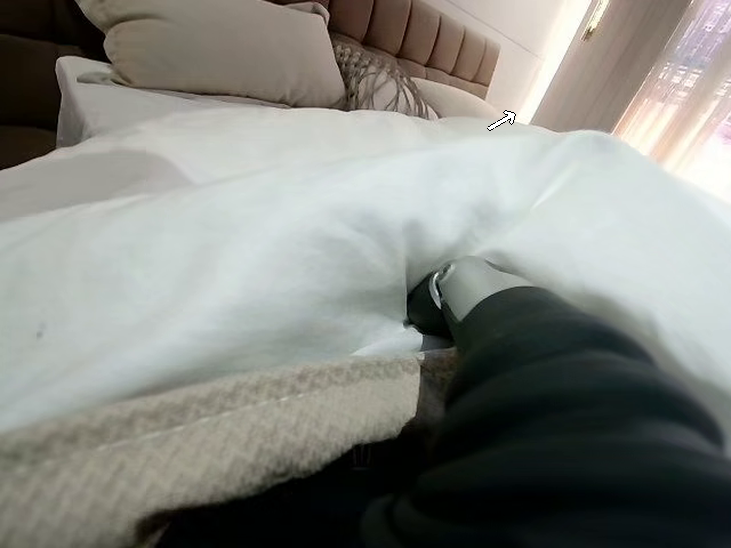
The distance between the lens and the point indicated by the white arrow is 7.9 ft.
